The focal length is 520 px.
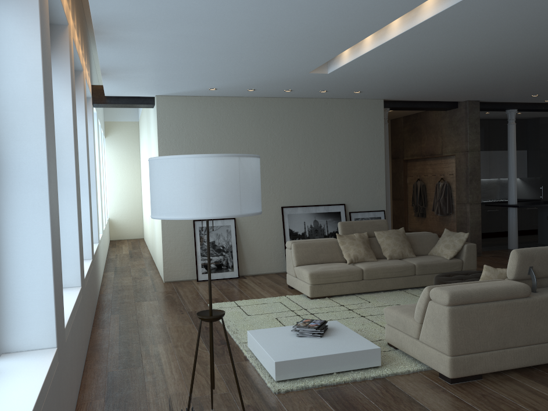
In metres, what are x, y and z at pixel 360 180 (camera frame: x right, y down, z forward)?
(1.54, -0.45, 9.24)

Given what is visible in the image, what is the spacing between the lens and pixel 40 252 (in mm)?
2823

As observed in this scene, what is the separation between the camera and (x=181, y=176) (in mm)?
2928

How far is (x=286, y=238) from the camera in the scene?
8.76 m

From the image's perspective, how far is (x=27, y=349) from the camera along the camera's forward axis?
2820 mm

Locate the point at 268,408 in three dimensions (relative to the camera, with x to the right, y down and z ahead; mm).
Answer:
(-36, 1398, 3552)

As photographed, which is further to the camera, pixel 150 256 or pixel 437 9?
pixel 150 256

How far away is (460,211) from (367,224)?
11.1 ft

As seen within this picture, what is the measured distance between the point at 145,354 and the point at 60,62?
8.97ft

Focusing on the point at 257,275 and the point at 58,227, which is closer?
the point at 58,227

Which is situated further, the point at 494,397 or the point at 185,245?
the point at 185,245

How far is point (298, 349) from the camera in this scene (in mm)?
4222

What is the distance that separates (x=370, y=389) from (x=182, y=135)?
5.58 m

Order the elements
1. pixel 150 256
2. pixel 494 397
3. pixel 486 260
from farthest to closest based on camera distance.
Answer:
pixel 150 256 → pixel 486 260 → pixel 494 397

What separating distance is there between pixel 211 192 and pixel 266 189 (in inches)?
229

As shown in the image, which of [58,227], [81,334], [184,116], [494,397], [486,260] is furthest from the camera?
[486,260]

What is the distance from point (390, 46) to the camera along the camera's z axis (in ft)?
18.5

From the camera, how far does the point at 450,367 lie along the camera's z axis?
3840mm

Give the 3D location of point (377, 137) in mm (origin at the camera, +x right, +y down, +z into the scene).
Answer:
(1867, -1227, 9306)

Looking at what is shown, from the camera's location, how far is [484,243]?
1189 centimetres

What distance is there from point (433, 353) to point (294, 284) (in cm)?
335

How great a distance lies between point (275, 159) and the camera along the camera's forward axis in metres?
8.77

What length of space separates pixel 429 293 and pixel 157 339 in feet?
9.03
